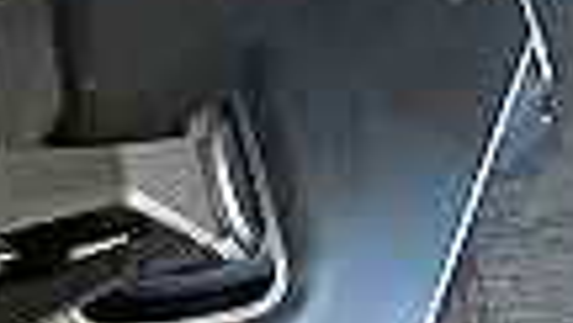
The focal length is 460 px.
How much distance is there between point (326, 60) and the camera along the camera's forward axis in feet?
1.341

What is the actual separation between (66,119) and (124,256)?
0.910ft

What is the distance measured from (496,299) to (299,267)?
392 millimetres

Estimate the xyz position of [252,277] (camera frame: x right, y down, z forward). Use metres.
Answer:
(-0.033, 0.111, 0.436)

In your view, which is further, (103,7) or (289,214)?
(103,7)

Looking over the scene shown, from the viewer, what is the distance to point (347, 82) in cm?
40.3

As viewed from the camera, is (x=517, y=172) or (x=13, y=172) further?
(x=517, y=172)

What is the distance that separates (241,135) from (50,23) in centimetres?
26.8

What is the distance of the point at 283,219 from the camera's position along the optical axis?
15.85 inches

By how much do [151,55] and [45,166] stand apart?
1.023 ft

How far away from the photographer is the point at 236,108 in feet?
1.258

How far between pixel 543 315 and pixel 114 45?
2.109 ft

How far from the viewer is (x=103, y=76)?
485mm

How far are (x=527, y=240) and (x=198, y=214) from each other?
0.520 metres

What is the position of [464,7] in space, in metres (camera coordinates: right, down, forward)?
(0.140, -0.122, 0.391)

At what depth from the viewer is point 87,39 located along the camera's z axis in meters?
0.500

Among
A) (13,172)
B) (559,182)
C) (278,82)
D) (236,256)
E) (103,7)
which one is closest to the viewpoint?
(13,172)

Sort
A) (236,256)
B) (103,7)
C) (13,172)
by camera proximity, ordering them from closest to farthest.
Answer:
1. (13,172)
2. (236,256)
3. (103,7)

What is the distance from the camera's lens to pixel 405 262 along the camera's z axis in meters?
0.382

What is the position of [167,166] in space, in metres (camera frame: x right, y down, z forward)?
(-0.075, 0.003, 0.283)

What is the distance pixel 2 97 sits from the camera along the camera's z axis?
47.8cm

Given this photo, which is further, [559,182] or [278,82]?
[559,182]

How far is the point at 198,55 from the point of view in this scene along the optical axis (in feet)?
1.516
